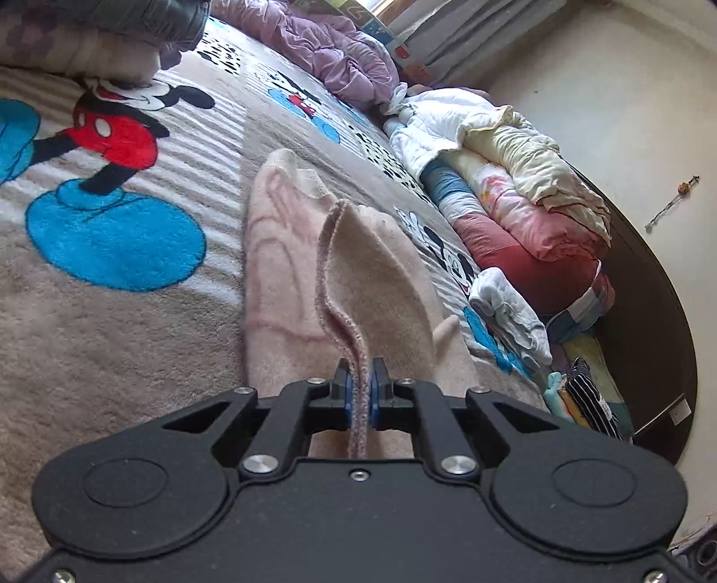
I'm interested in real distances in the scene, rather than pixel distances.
distance from pixel 596,114 to pixel 179,432 is roughly 2.0m
Relative to the camera, pixel 308,77 sits at a depth of 1.1m.
The camera depth at pixel 596,114 is 1.2m.
The image puts pixel 375,36 at a depth of 1.4m.
The vector from pixel 585,111 to pixel 492,92 has a length of 0.6m.
The direct distance between pixel 166,319 and pixel 375,36 works out to 1.8m.
